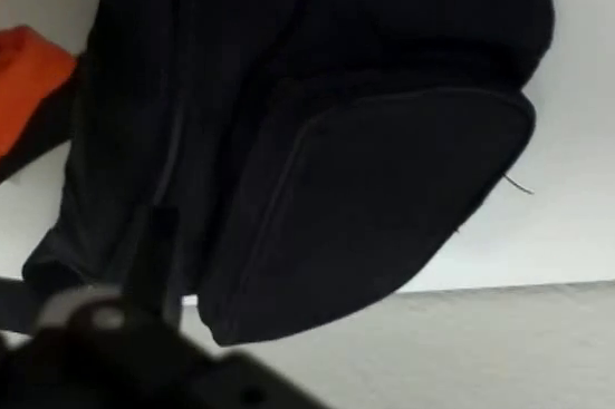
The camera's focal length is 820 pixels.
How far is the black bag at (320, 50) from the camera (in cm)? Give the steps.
Real size ≈ 16.0 cm
Edges: (100, 10), (520, 88)
Apparent size = √((520 - 100)² + (88 - 10)²) = 427 px
Depth = focal length · real size / apparent size = 820 · 16.0 / 427 = 30.7 cm
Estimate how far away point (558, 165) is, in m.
0.370
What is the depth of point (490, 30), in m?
0.297
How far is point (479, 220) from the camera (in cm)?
41.8
